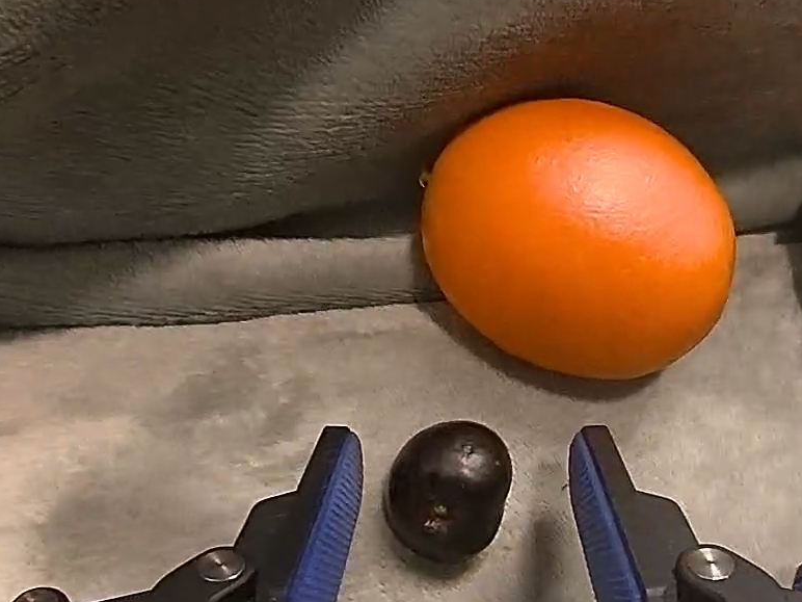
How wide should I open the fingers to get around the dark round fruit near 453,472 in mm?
23 mm
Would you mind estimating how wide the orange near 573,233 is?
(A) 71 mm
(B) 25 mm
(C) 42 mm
A
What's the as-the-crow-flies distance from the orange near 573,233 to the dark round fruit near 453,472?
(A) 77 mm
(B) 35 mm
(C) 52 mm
C
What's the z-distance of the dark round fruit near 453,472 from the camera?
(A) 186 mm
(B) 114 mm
B
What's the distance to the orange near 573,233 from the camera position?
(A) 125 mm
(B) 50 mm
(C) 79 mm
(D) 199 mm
A
